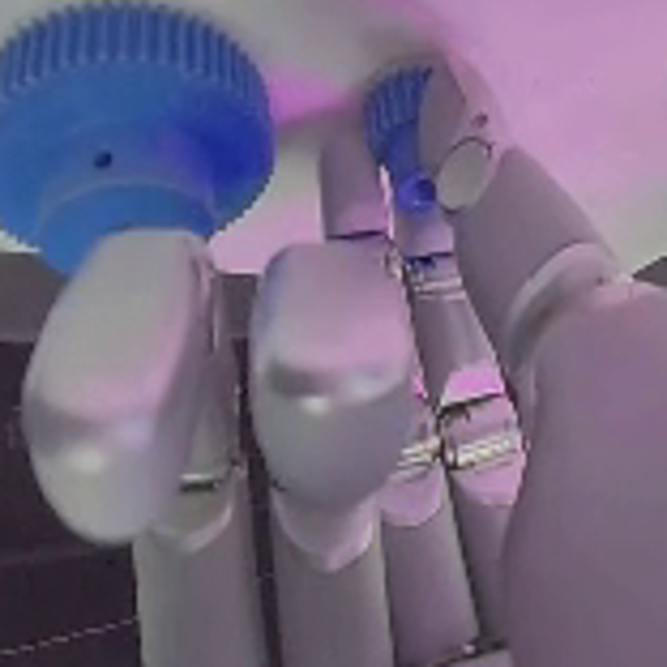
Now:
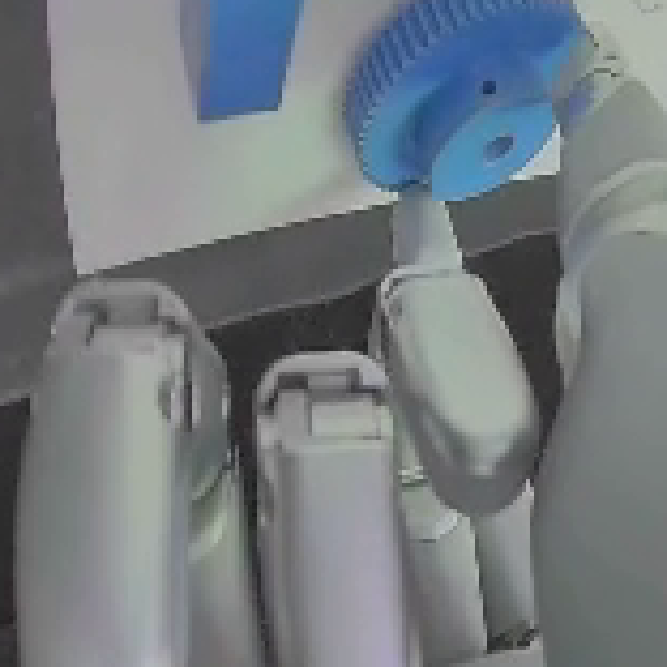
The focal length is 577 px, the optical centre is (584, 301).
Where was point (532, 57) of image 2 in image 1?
[165, 139]
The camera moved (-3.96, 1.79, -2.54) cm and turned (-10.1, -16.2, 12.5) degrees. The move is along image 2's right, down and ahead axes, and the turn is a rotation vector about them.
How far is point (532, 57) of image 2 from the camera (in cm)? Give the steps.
Match in image 1: (165, 139)
Lens distortion: too large to triangulate
Estimated depth: about 12.0 cm
